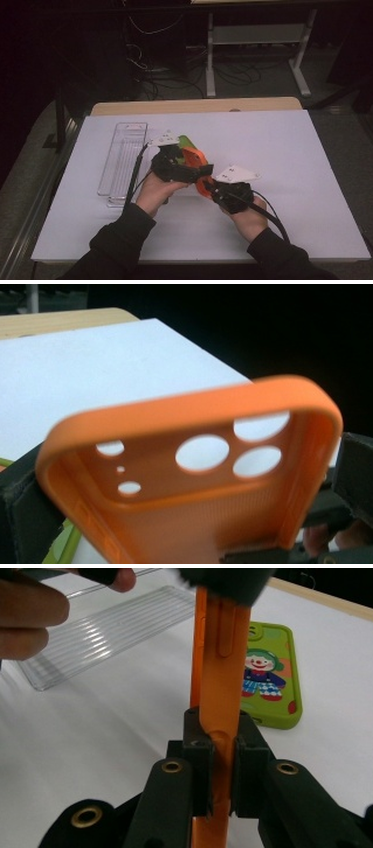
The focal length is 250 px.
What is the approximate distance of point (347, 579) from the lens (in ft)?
4.20

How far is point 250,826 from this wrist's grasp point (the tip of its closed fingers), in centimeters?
8.8

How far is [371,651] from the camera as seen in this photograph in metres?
0.28

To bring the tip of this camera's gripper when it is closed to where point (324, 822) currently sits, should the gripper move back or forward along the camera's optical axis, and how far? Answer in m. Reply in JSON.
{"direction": "back", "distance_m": 0.064}

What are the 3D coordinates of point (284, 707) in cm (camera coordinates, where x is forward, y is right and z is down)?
(21.1, 8.3, 0.0)

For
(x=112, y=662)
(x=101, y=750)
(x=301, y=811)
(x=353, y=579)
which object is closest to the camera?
(x=301, y=811)

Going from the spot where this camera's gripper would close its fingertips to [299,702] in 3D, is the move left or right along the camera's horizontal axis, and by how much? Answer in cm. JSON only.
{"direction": "right", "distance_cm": 8.5}

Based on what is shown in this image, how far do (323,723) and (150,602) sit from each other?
0.924ft

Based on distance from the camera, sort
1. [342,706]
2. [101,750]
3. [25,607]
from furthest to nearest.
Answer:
1. [342,706]
2. [101,750]
3. [25,607]

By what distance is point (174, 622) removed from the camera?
0.33m

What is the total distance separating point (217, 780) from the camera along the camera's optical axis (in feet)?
0.27

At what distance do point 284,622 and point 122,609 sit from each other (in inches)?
8.64

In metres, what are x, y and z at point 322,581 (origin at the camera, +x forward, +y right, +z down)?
(1.433, 0.779, -0.726)

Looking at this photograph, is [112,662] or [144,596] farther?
[144,596]

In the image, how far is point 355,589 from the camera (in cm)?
125.9

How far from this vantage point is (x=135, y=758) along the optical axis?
19.3cm

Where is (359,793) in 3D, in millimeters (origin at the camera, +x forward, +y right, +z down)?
(172, 119, 59)

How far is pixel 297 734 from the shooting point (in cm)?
20.7

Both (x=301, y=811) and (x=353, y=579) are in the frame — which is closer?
(x=301, y=811)

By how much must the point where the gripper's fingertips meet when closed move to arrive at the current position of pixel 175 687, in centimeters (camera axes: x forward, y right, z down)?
(13.4, -2.1, -2.6)

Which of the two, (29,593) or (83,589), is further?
(83,589)

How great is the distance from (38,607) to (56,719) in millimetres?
126

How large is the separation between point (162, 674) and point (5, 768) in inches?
6.00

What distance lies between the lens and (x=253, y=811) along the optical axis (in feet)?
0.25

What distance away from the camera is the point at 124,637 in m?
0.30

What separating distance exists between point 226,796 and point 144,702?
0.16 m

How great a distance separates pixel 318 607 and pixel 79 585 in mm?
368
